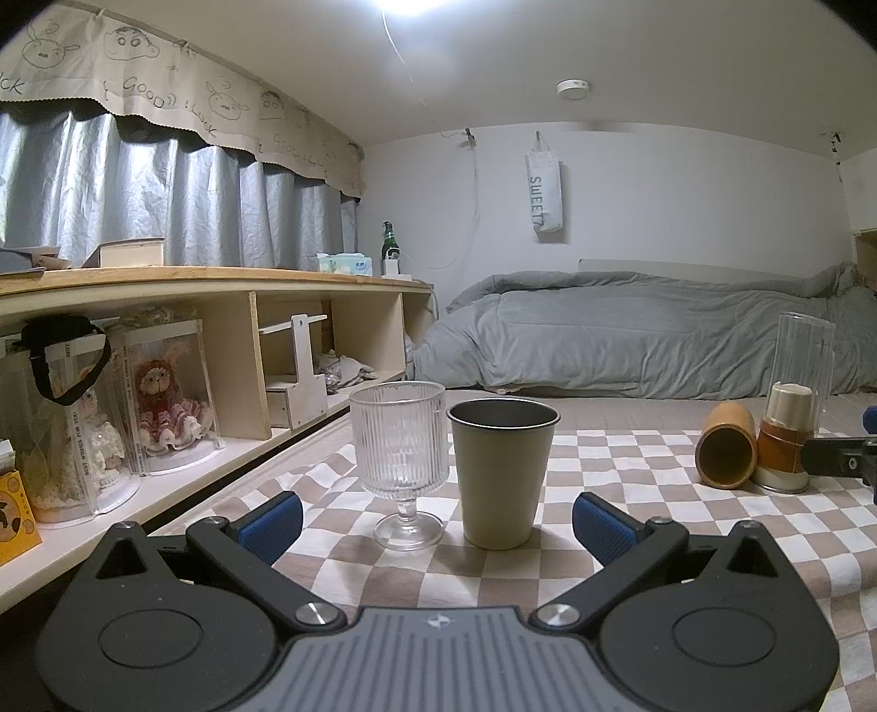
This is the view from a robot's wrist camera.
Which side of the photo, top or bottom, should a crop start from so that the grey metal cup disappears before the small bottle seen at (391,251)?
1. bottom
2. top
1
With depth measured from the camera, does `depth(the grey metal cup) < depth(the small bottle seen at (391,251))` hold?
1. no
2. yes
2
If the lens is focused on the grey metal cup, should I tell the photographer to turn the focus nearer or farther to sharpen the small bottle seen at (391,251)?
1. nearer
2. farther
2
Zoomed in at the top of this image and scrolling down, which of the small bottle seen at (391,251) or the grey metal cup comes into view first?
1. the grey metal cup
2. the small bottle
2
